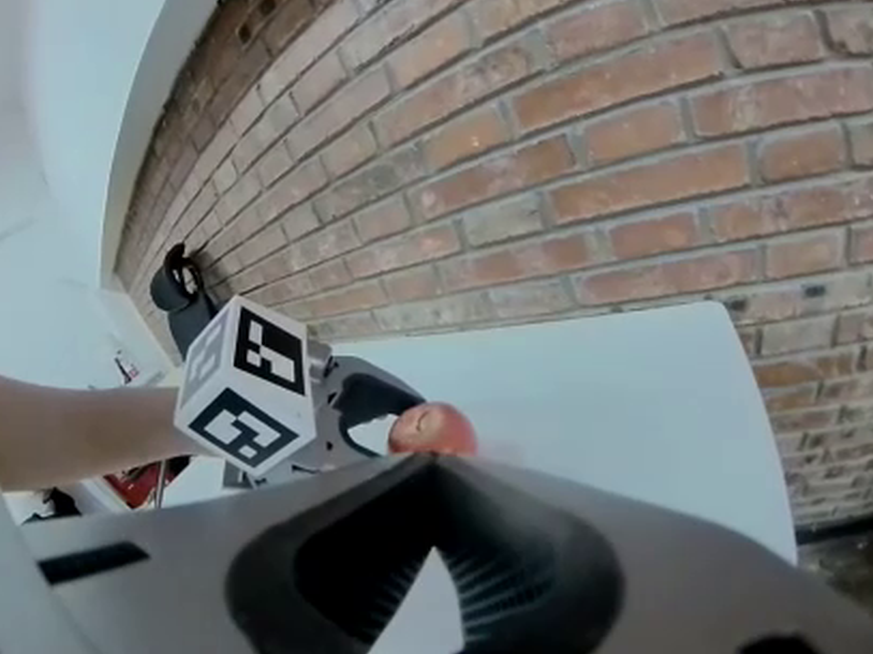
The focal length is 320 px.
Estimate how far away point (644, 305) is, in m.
0.382
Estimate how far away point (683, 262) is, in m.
0.335
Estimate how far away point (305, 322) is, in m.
0.726
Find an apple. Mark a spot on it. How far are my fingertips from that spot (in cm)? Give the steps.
Where the fingertips would meet: pixel (431, 452), depth: about 10.7 cm
Apple: pixel (440, 432), depth: about 25.3 cm
Ahead = object depth - fingertip depth = 25.3 - 10.7 = 14.6 cm
Right of the fingertips: about -0.2 cm
Down from the fingertips: about 5.4 cm
Distance = sqrt(ahead^2 + right^2 + down^2) = sqrt(14.6^2 + (-0.2)^2 + 5.4^2) = 15.6 cm
